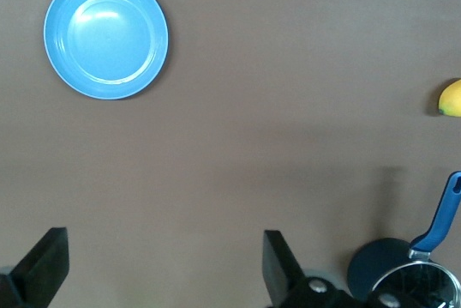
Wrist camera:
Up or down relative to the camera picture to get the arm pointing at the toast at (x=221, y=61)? can't see any toast
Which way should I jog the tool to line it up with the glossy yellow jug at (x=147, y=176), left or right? not found
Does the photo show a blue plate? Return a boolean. true
